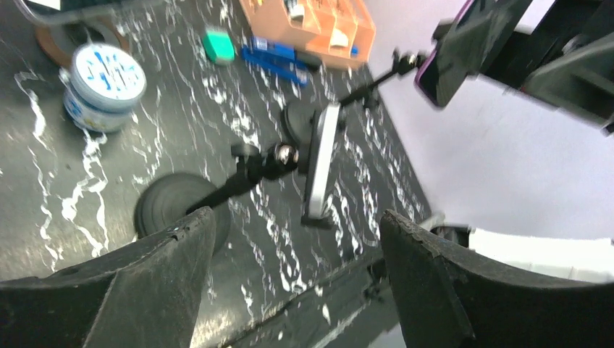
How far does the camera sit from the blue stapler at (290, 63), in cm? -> Close to 58.5 centimeters.
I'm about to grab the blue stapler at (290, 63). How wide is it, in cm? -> Best guess: 5.2 centimeters.
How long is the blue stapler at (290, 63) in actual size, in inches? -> I'd say 5.1 inches.
